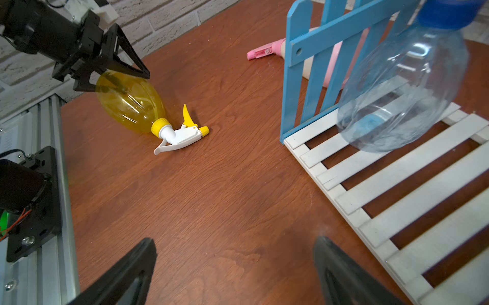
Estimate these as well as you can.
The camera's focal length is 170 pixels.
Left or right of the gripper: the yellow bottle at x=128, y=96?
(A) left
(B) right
(A)
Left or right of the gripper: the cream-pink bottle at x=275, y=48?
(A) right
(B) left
(A)
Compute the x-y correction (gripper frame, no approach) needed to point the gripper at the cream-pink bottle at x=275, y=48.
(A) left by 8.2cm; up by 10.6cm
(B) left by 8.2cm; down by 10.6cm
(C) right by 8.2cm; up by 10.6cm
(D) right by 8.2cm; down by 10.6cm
(C)
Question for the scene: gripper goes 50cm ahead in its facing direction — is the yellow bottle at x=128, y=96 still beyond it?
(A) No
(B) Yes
(A)
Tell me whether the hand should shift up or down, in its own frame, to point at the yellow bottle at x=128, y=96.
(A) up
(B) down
(A)
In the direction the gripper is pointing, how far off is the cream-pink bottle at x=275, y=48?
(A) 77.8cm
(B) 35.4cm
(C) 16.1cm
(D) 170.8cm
(B)
